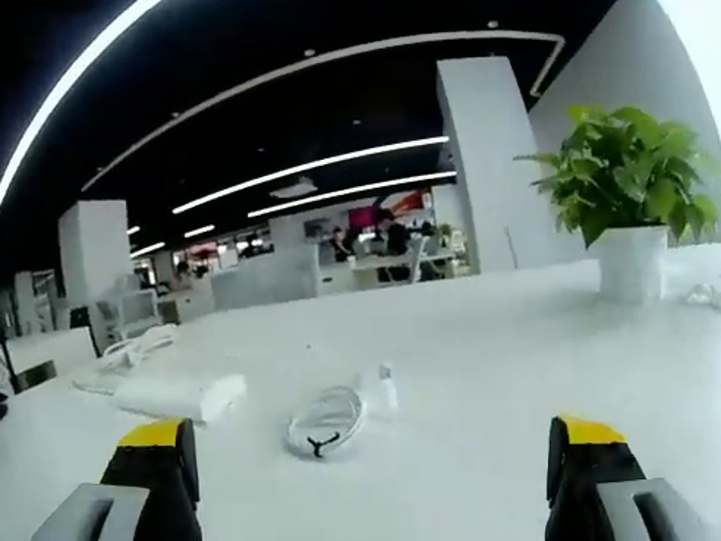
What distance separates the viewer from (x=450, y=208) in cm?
452.6

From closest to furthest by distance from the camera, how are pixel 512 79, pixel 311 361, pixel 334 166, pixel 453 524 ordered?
pixel 453 524 → pixel 311 361 → pixel 512 79 → pixel 334 166

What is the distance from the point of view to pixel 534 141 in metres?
2.41

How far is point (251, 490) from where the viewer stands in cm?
17.5

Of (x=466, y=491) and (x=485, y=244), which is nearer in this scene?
(x=466, y=491)

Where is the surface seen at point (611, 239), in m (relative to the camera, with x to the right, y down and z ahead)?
(0.408, -0.058, 0.382)

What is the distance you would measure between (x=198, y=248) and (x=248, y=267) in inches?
167.74

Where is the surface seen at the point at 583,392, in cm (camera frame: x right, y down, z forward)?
(20.3, 10.8, 21.2)

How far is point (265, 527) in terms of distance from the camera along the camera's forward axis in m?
0.14

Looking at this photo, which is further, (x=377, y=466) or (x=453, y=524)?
(x=377, y=466)

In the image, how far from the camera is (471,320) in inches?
20.04

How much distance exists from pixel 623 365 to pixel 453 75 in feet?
10.23

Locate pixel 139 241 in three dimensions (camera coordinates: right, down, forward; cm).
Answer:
(-428.4, -64.1, 490.7)

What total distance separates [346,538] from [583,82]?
3.08m

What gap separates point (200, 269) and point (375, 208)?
3.16m

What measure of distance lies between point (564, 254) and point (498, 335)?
264.2 cm

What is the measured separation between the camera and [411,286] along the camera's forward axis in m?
1.04

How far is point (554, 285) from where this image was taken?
643 mm

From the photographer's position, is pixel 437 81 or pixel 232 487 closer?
pixel 232 487

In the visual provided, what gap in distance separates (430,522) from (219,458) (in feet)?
0.61

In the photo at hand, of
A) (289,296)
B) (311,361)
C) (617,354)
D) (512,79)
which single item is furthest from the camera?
(512,79)

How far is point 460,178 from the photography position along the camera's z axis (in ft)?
9.28

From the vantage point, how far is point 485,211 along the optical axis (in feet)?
8.58
